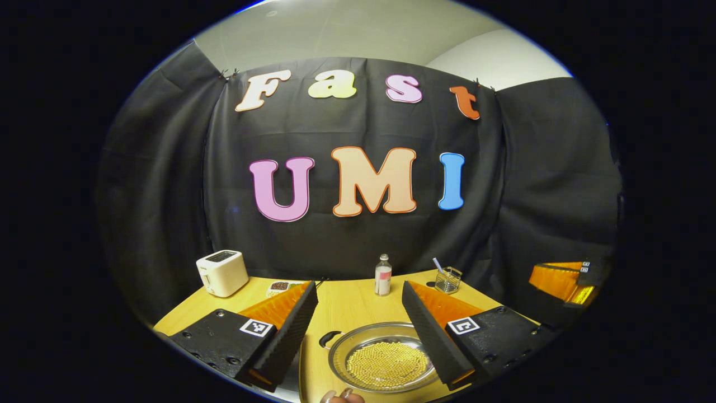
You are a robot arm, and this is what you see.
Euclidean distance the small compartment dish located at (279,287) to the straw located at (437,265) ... 61.5 centimeters
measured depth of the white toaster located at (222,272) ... 47.0 centimeters
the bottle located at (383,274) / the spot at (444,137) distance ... 72.6 centimeters
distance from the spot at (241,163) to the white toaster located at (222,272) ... 54.8 centimeters
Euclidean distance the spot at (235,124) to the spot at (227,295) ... 89.6 centimeters
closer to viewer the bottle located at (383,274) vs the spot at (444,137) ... The bottle located at (383,274)
